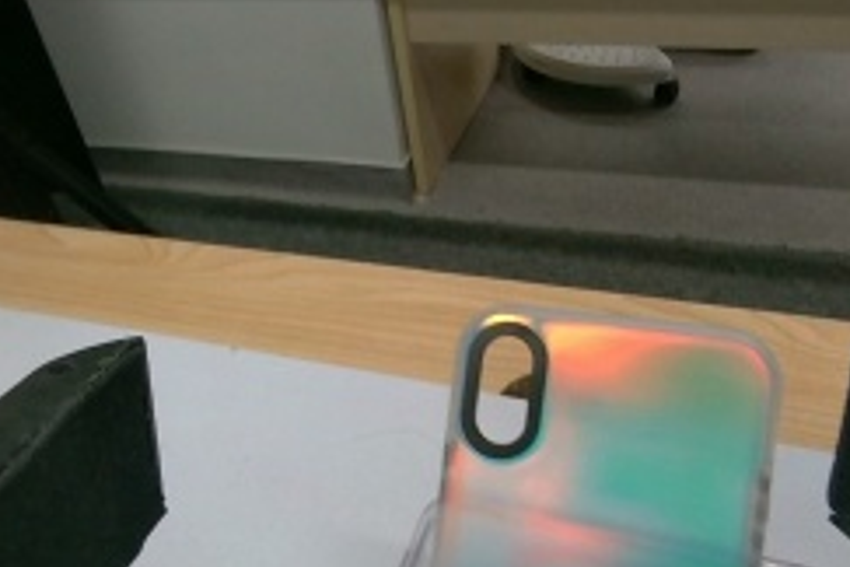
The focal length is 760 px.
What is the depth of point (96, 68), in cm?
159.9
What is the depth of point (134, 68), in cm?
156.6
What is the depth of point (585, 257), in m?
1.39
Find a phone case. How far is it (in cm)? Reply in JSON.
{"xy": [603, 509], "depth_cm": 17.2}
